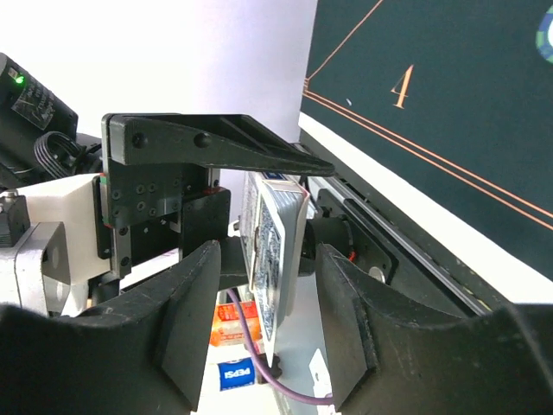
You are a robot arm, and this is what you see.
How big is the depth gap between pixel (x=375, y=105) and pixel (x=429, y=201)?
Approximately 3.0in

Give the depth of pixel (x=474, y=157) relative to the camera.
Approximately 11.1in

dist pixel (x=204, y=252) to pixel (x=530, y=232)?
Approximately 9.4in

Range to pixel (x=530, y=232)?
Approximately 9.5in

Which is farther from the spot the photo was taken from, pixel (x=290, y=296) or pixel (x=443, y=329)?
Pixel (x=290, y=296)

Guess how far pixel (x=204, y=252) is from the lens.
Approximately 5.0in

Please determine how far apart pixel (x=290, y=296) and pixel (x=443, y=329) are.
Approximately 4.5in

